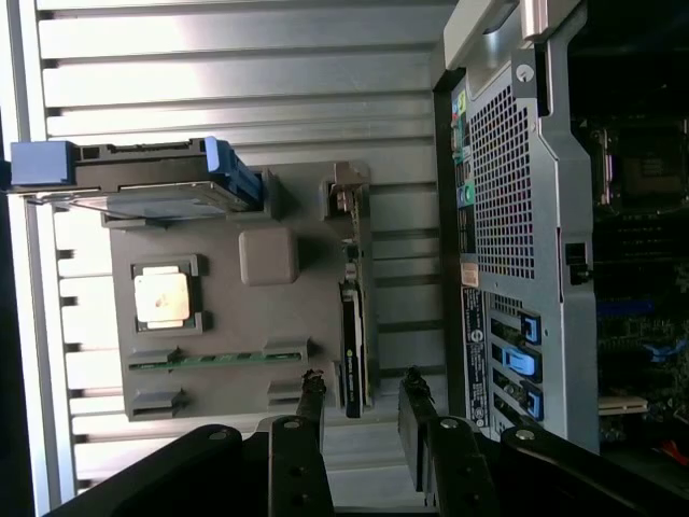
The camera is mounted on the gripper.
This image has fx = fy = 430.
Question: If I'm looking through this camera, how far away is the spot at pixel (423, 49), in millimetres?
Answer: Around 360 mm.

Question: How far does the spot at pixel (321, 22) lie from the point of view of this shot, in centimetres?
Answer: It's 35.7 cm away.

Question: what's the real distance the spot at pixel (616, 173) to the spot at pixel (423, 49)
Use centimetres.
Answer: roughly 19.2 cm

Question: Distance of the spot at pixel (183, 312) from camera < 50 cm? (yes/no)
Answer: yes

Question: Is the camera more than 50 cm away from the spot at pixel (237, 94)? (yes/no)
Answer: no

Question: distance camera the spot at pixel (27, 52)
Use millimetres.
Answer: 353 mm from the camera.

